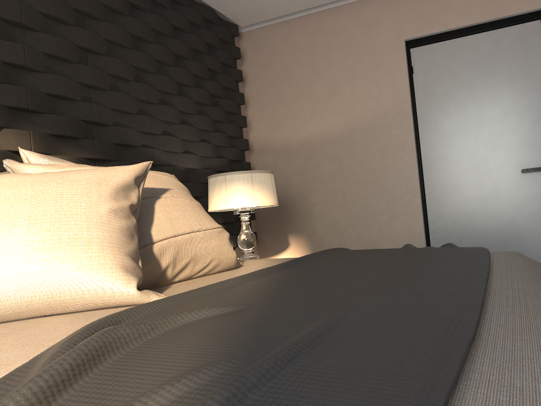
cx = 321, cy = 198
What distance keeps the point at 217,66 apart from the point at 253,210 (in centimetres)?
132

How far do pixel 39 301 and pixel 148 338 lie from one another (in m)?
0.45

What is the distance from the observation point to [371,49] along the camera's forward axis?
12.3 feet

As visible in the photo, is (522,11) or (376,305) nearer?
(376,305)

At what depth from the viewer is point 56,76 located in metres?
2.28

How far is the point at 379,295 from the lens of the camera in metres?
0.87

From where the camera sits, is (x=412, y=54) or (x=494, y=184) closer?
(x=494, y=184)

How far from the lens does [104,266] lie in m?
1.04

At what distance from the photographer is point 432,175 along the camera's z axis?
3.62 m

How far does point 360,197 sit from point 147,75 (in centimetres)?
182

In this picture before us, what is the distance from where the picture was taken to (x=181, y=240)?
4.64 feet

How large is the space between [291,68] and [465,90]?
147 centimetres

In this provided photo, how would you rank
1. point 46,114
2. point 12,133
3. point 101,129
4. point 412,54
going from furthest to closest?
point 412,54, point 101,129, point 46,114, point 12,133

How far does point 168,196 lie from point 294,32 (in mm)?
2892

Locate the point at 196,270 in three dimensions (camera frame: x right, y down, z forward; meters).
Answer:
(-0.40, 0.23, 1.49)

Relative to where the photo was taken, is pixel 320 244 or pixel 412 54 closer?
pixel 412 54

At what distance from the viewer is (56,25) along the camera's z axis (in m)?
2.36

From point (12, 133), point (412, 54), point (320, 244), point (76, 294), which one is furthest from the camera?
point (320, 244)

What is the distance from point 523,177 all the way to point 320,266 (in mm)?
2524

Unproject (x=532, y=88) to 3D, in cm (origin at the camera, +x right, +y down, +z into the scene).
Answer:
(152, -80, 335)

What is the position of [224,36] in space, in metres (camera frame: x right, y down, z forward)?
(-0.79, -1.32, 3.80)

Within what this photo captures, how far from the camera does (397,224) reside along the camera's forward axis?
3670mm

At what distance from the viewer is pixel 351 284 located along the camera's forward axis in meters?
1.00
